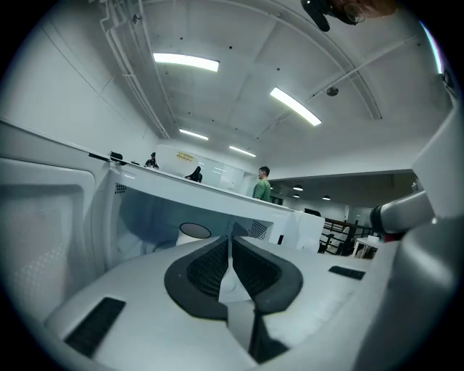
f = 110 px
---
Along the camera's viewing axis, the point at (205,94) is 9.4 feet out.
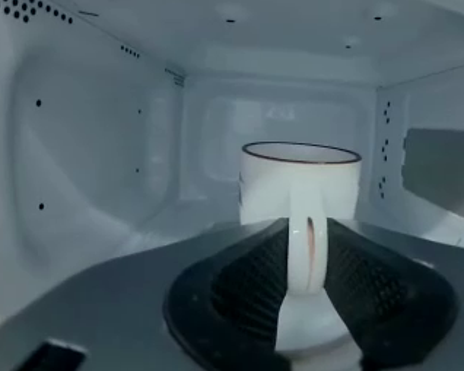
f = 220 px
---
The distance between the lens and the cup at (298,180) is 0.4 feet.
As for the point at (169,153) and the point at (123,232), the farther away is the point at (169,153).
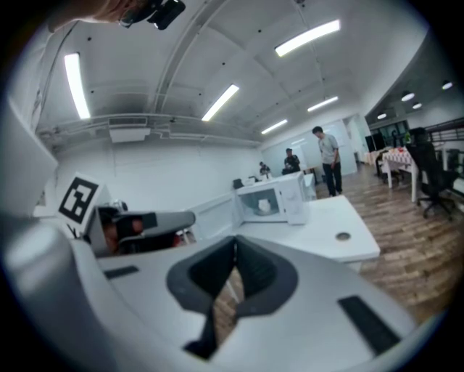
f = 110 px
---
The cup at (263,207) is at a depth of 2.3 feet.
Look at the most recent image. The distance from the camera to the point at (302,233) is 1.4 feet.
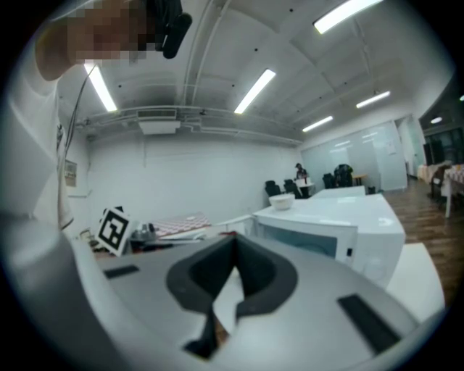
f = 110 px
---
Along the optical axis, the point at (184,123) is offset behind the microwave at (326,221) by 7.4 feet.
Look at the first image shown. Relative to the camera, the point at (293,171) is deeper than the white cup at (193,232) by 11.3 feet.
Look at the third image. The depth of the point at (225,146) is 15.2 feet.
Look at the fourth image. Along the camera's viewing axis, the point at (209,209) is 9.7 feet out.
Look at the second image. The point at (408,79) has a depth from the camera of 0.5 feet.
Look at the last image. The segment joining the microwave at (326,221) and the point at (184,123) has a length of 10.4 feet.
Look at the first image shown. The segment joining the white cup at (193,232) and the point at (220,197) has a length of 0.4 feet.
